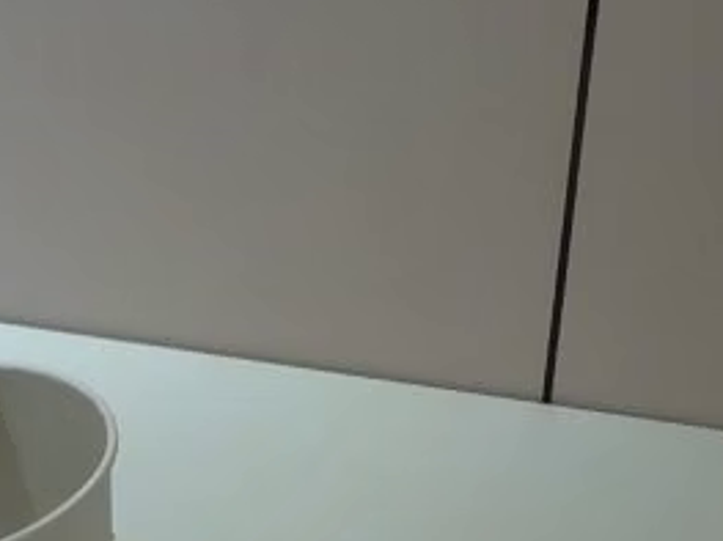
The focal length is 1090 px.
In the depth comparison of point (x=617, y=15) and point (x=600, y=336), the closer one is point (x=617, y=15).
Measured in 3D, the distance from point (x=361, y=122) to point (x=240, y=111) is 5.4 centimetres.
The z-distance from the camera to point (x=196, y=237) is 52.6 centimetres.
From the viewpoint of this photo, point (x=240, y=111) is 48.7 centimetres away.
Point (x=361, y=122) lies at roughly 47.3 centimetres from the camera.
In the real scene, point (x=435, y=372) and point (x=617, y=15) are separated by 19.3 centimetres, point to point.
